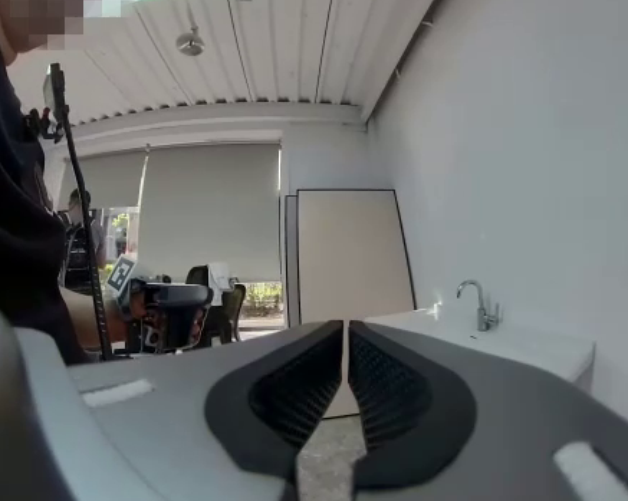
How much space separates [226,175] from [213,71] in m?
1.16

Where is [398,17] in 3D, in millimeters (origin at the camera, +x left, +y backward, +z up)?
(-562, -962, 1699)

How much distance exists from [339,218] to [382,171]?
31.94 inches

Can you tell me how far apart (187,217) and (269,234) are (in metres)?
0.99

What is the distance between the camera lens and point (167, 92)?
183.3cm

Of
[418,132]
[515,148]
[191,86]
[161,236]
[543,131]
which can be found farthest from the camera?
[161,236]

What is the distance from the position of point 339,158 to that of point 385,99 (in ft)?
2.74

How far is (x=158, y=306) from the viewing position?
0.30 meters

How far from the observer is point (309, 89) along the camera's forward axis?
197.3 centimetres

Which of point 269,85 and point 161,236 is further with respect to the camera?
point 161,236

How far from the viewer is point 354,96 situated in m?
2.06

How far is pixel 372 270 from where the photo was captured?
174.2cm

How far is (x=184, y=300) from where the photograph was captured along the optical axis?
31.3 cm

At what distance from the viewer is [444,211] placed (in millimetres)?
1209

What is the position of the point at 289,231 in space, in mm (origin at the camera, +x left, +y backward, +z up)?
(242, -2148, 181)

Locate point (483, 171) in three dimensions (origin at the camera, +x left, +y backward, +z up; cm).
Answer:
(-84.6, -83.7, 37.7)

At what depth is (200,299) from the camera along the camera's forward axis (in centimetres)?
32.6

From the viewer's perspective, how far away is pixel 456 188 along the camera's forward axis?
1.07m

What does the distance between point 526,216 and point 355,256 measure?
126.3 centimetres

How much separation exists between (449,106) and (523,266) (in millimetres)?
1032

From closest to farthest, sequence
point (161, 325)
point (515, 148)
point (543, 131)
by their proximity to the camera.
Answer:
point (161, 325) < point (543, 131) < point (515, 148)

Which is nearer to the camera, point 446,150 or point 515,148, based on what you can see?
point 515,148

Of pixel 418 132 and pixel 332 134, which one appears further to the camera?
pixel 332 134
